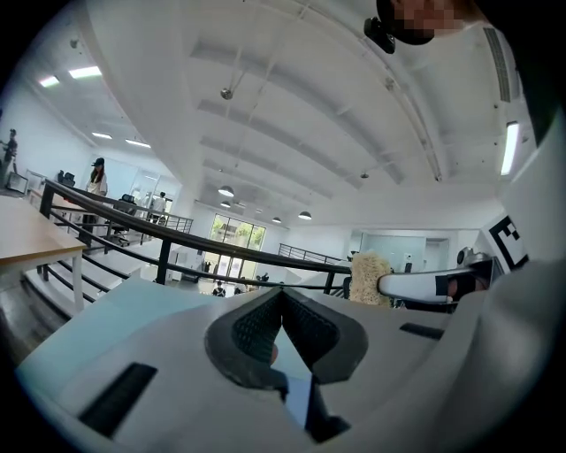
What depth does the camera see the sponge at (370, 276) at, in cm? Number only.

13.5

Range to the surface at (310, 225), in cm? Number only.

608.8

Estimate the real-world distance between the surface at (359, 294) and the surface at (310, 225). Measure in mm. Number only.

6091

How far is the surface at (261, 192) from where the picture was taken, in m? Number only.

6.391

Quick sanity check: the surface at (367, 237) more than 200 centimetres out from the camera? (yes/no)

Yes

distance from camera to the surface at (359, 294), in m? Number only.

0.134

